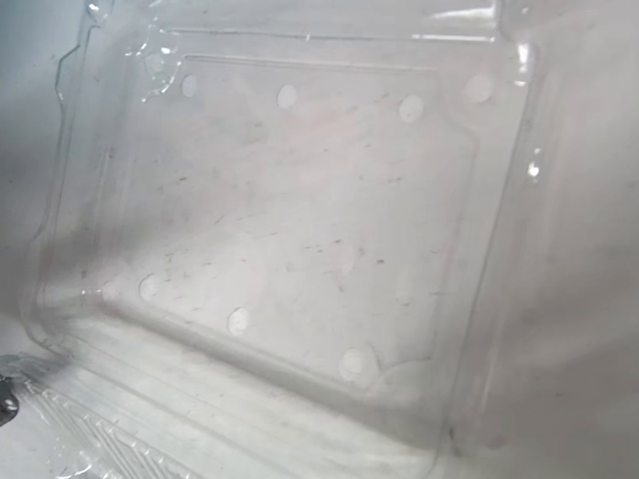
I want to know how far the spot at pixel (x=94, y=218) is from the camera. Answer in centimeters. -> 20.2 cm
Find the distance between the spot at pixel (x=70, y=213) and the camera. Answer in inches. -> 8.3 in
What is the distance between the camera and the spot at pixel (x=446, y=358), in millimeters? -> 122 mm
